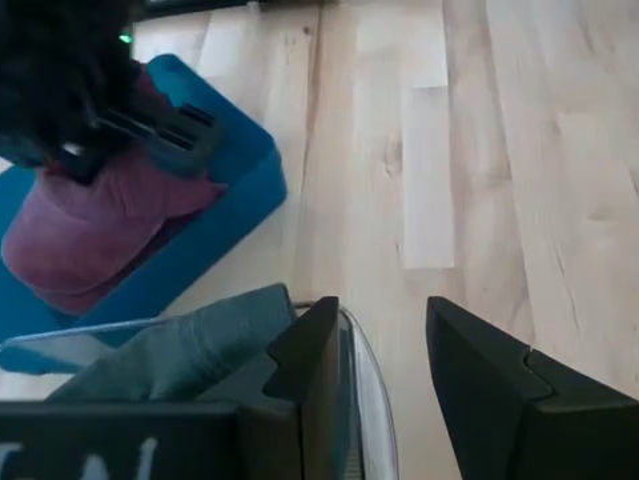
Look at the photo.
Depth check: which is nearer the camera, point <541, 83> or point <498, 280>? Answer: point <498, 280>
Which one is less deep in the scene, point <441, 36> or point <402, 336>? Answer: point <402, 336>
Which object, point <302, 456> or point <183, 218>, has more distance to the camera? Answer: point <183, 218>
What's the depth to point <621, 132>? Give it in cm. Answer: 34.9
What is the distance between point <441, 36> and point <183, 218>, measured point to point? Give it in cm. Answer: 31.7
